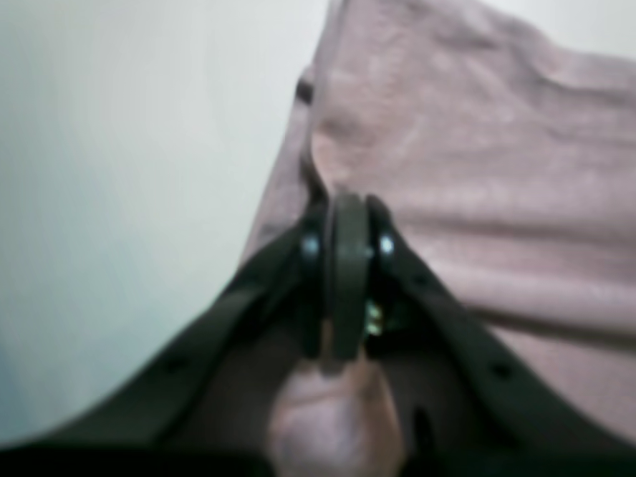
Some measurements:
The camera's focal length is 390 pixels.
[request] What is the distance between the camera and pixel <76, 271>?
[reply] 14 cm
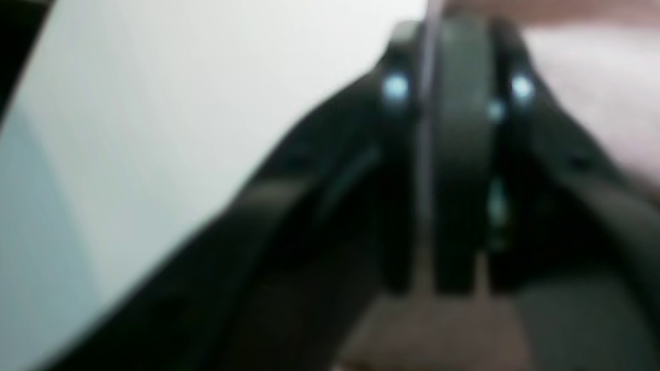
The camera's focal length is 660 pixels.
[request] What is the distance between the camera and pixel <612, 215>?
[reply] 7 cm
